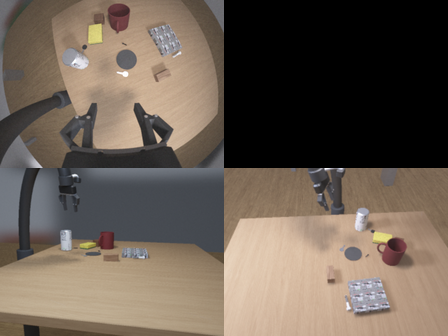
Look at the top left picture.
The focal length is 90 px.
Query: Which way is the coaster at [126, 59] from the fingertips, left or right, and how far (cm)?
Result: Approximately 6.2cm right.
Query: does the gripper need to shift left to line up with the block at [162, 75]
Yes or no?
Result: no
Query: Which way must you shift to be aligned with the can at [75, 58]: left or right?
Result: Pretty sure it's left.
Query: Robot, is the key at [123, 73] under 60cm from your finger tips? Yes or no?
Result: yes
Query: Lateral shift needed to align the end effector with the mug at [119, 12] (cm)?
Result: Maybe 3.3cm right.
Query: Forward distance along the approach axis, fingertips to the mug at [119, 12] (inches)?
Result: Roughly 11.2in ahead of the tips.
